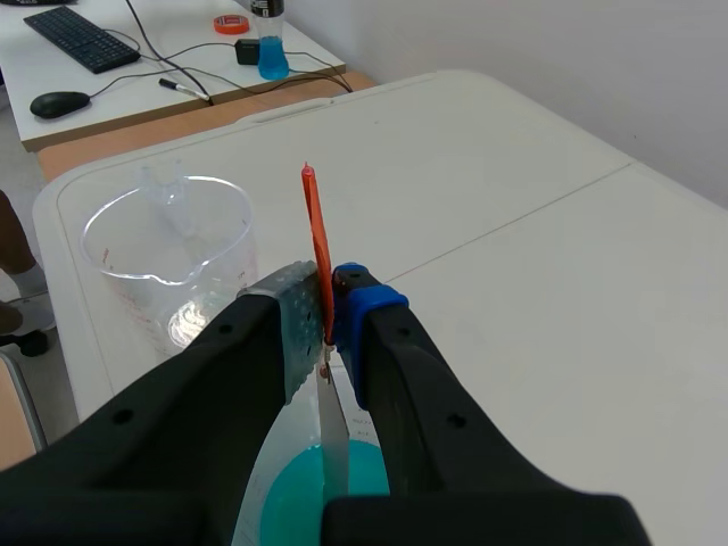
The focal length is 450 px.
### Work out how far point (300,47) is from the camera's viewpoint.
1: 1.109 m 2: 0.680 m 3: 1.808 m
1

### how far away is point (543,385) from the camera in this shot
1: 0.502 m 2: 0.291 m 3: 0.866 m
2

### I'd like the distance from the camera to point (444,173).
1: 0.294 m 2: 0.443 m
2

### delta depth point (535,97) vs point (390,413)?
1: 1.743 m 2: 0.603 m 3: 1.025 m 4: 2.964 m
2

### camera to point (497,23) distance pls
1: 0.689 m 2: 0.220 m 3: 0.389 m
1

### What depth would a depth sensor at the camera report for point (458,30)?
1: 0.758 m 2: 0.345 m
1

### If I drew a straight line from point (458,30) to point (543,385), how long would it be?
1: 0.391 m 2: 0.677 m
2

